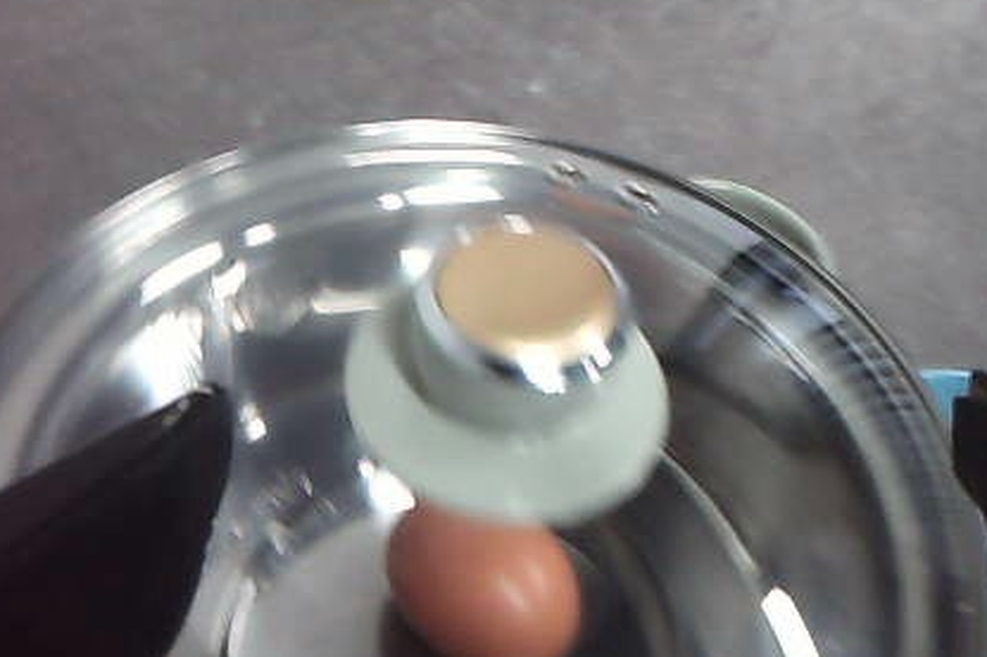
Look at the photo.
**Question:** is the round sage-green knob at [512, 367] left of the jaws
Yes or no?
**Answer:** yes

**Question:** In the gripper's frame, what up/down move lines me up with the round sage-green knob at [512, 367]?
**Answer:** 3.6 centimetres down

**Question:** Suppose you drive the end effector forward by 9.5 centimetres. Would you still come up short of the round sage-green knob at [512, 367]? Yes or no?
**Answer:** no

